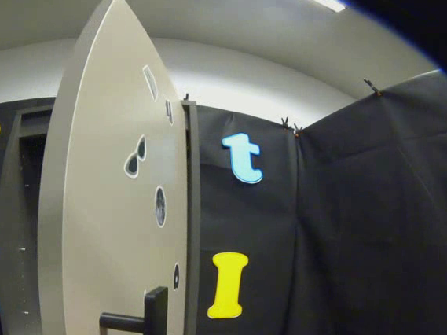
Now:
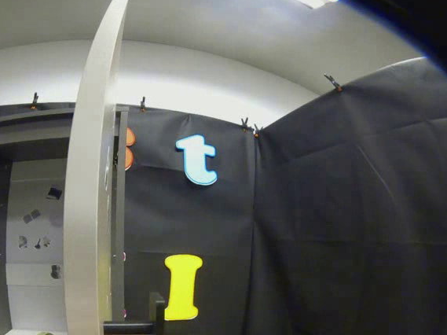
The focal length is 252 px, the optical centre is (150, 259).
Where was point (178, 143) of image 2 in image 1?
[224, 141]
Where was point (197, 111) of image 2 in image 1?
[240, 109]
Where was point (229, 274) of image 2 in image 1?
[272, 273]
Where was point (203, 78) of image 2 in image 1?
[241, 76]
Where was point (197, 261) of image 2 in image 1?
[243, 259]
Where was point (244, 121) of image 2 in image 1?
[284, 121]
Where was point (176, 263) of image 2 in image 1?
[223, 260]
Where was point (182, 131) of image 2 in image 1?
[227, 129]
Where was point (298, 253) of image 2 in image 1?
[341, 253]
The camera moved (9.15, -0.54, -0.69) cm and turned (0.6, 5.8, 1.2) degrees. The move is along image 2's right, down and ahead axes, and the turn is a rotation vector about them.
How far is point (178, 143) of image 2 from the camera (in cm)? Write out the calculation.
Same point in image 1: (224, 141)
Lens distortion: too large to triangulate
Depth by eye ≈ 104.5 cm
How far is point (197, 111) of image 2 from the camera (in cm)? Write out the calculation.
Same point in image 1: (240, 109)
Lens distortion: too large to triangulate
Depth by eye ≈ 110.6 cm
